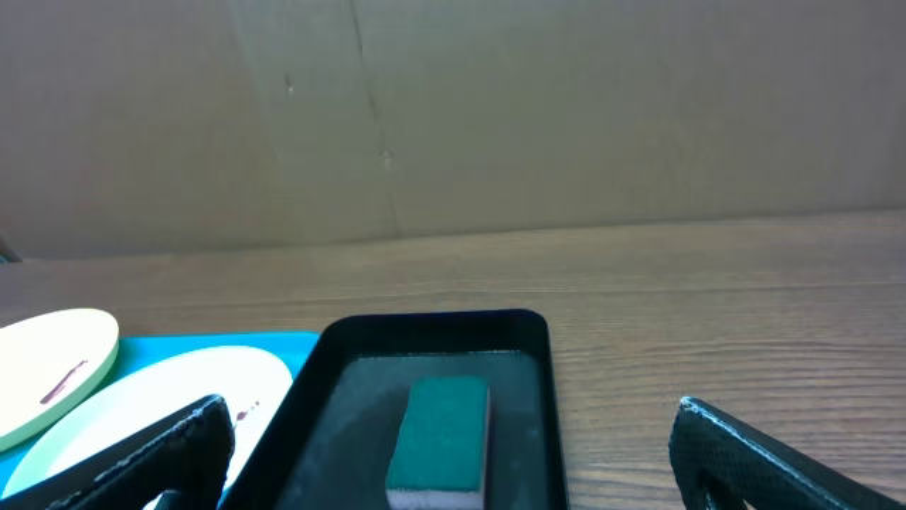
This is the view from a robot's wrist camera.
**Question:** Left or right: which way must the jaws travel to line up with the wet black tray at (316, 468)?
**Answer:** left

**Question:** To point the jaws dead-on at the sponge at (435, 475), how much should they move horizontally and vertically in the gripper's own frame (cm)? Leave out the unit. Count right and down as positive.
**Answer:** (-0.8, 15.2)

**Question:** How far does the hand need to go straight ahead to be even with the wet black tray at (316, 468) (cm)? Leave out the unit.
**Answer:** 15.1

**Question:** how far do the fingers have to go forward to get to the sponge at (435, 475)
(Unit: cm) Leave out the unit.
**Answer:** 11.3

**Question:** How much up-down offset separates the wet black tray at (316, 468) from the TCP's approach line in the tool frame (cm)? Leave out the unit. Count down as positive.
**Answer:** 19.2

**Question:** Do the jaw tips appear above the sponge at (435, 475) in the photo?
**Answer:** yes

